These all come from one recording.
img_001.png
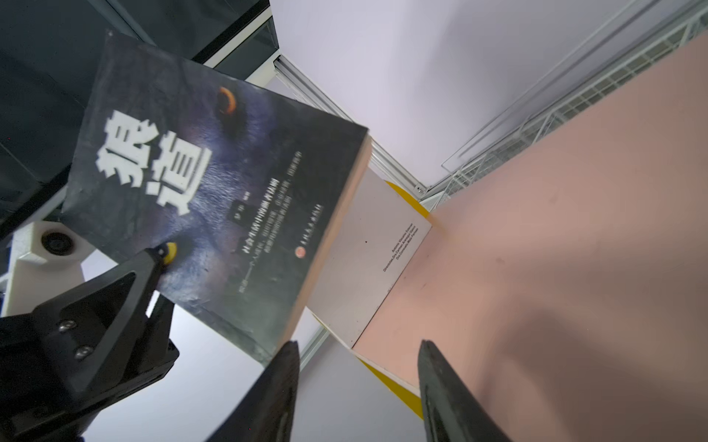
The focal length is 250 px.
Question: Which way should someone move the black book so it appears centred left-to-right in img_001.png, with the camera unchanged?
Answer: right

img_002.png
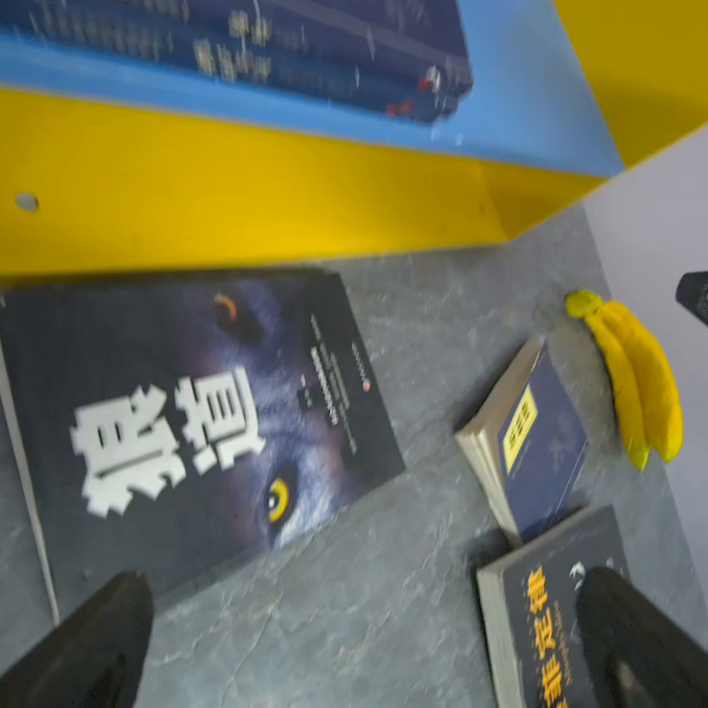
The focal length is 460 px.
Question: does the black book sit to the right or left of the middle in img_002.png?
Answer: left

